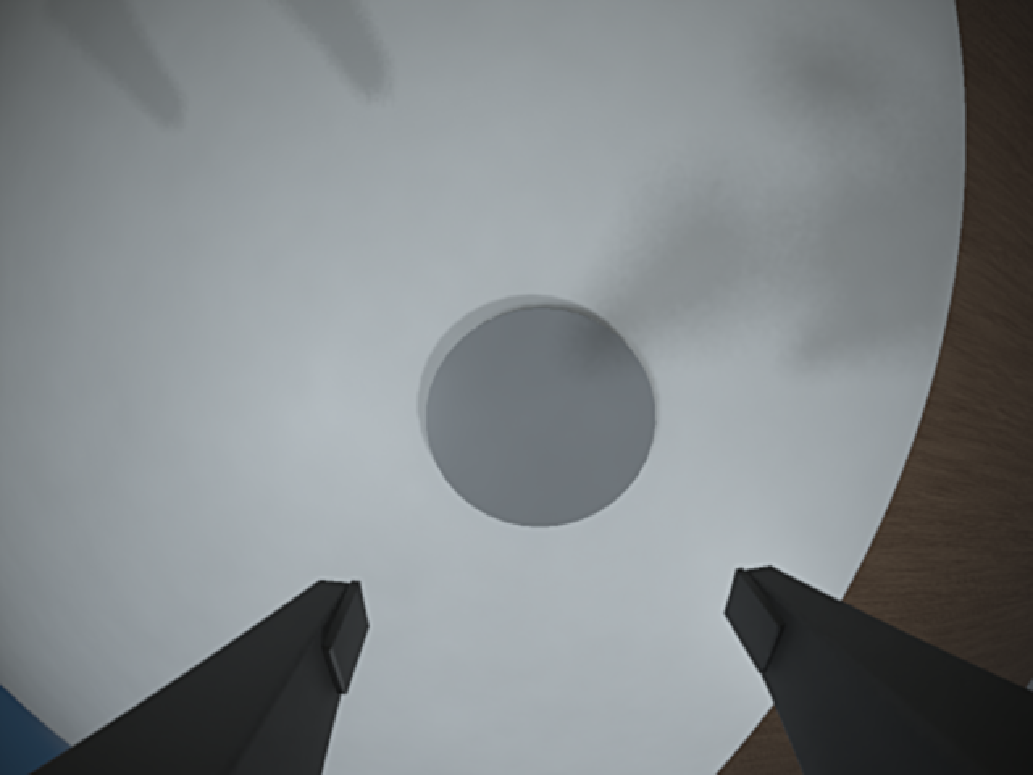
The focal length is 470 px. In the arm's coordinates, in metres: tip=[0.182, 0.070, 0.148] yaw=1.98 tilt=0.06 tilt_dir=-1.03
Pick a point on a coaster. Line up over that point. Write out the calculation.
Coaster: at (539, 417)
Spot straight below the gripper: (543, 435)
Offset right in the picture ≈ -0.002 m
Offset up in the picture ≈ 0.007 m
Picture right, in the arm's axes = (cos(yaw), sin(yaw)) = (cos(1.98), sin(1.98)) = (-0.398, 0.917)
Picture up, in the arm's axes = (-sin(yaw), cos(yaw)) = (-0.917, -0.398)
Move = offset right * picture right + offset up * picture up = -0.002 * (-0.398, 0.917) + 0.007 * (-0.917, -0.398) = (-0.006, -0.005) m
Target = tip + move = (0.182, 0.070) + (-0.006, -0.005) = (0.176, 0.065) m
Distance to move = sqrt((-0.006)^2 + (-0.005)^2) = 0.008 m
Lined up to begin with (within 0.02 m)? 0.008 < 0.02, so yes
